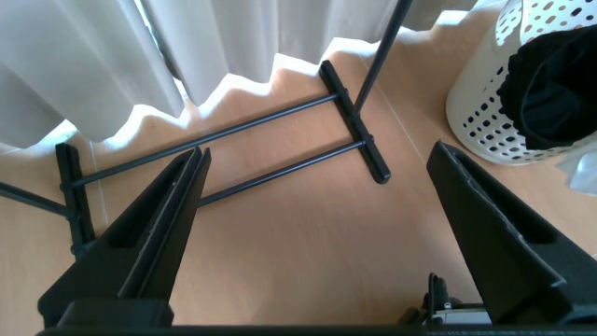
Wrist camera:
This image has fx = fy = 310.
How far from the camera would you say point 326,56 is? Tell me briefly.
Estimated at 96.9 cm.
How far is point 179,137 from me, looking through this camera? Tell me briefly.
I'd say 85.3 cm.
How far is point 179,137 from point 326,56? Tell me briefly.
~51.2 cm
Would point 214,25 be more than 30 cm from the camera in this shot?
yes
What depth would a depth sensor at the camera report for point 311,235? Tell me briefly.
It's about 76.6 cm away.
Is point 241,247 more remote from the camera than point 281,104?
no
